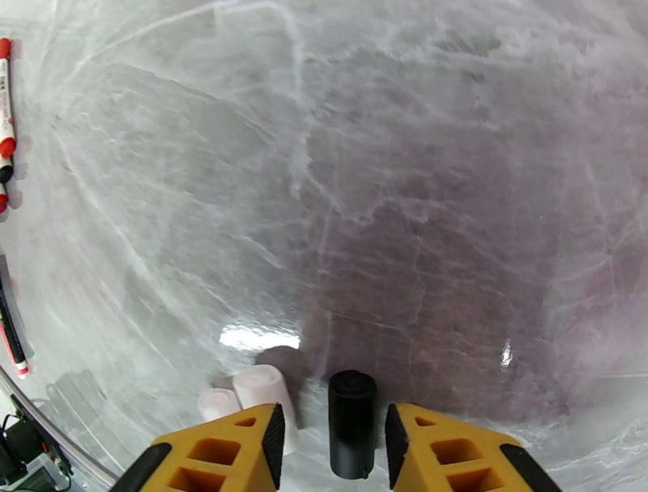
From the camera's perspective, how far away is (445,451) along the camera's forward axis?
69mm

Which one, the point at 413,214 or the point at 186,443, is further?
the point at 413,214

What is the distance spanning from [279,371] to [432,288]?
2.25 inches

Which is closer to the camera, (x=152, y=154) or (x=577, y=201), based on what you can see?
(x=577, y=201)

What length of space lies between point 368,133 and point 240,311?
0.07 meters

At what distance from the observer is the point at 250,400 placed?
0.10m

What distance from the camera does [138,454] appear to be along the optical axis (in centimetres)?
16.5

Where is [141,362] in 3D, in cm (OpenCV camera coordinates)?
(-8.9, 5.3, 13.2)

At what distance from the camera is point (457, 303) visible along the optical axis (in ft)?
0.29

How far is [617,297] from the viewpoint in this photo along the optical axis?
2.84 inches

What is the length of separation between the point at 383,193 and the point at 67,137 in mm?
150

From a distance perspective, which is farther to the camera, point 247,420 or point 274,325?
point 274,325

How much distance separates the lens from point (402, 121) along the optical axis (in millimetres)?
81

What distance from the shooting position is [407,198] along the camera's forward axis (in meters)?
0.09

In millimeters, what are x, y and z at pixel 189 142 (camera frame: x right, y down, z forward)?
(-46, -34, 98)

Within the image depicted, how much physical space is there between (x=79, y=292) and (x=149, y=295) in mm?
62

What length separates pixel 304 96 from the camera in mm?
86
